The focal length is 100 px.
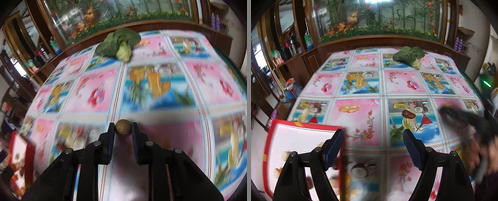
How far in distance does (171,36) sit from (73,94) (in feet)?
1.17

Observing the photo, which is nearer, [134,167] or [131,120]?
[134,167]

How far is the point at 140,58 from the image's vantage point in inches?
8.81

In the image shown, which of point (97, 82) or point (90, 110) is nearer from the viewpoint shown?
point (90, 110)

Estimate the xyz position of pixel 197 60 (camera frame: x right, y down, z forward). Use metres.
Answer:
(0.189, -0.105, 0.167)

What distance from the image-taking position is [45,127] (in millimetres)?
184

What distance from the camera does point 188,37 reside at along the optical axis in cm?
21.3

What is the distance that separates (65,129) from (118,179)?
13.5cm

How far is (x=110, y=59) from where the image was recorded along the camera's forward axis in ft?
0.87

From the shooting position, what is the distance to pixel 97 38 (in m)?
0.88

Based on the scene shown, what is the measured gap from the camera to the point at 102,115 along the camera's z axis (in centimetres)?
15.3

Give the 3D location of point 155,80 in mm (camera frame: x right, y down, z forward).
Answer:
(61, -39, 165)

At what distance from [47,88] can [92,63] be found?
8.98 inches

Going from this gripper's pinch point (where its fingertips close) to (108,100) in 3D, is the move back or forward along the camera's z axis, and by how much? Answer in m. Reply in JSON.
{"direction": "forward", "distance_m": 0.039}

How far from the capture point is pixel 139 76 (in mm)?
184

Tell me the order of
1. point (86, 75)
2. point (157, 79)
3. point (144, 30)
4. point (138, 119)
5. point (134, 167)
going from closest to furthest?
1. point (134, 167)
2. point (138, 119)
3. point (157, 79)
4. point (86, 75)
5. point (144, 30)

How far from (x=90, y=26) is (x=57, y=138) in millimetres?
1183

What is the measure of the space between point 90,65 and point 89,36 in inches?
36.39

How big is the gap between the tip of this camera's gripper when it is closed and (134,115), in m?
0.03

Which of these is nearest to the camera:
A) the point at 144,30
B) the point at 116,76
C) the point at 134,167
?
the point at 134,167

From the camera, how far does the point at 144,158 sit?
0.06m

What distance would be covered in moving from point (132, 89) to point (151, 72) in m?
0.06

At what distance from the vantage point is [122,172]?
0.09m

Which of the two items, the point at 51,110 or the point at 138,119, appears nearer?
the point at 138,119

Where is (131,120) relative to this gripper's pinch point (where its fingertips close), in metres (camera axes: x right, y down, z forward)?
(0.012, -0.010, 0.004)

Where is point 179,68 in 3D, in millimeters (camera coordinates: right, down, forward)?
(121, -73, 168)

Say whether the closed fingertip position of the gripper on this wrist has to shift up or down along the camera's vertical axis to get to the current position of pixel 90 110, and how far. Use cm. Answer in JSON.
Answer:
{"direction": "up", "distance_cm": 2.2}
